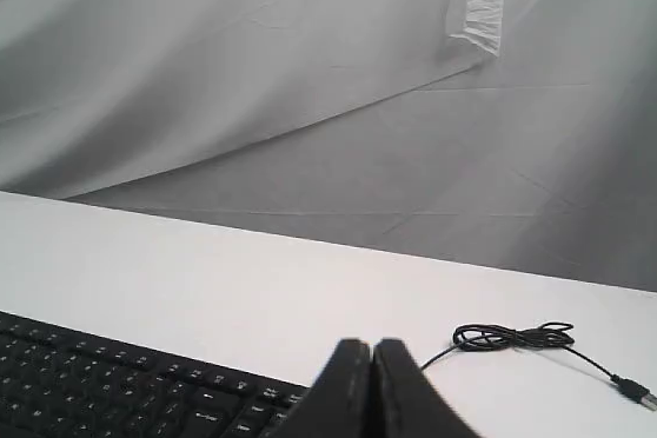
- keyboard pixel: 105,402
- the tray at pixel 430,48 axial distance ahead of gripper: Not in frame
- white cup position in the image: Not in frame
